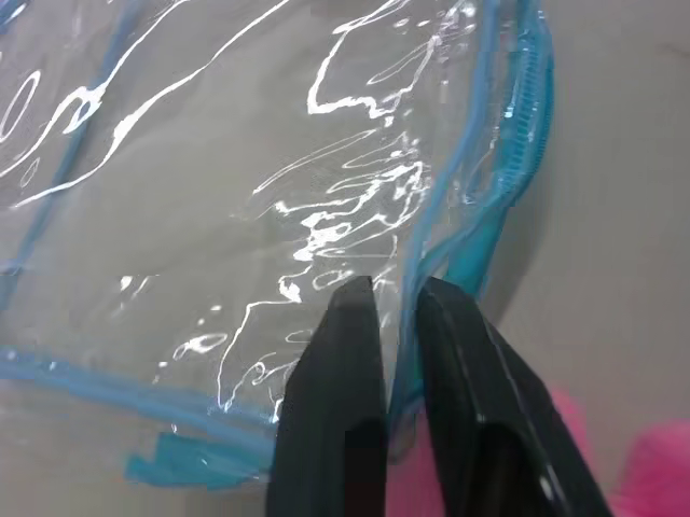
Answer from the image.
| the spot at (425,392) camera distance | 0.074 meters |
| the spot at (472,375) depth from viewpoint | 0.062 meters |
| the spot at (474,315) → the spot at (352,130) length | 0.093 meters |
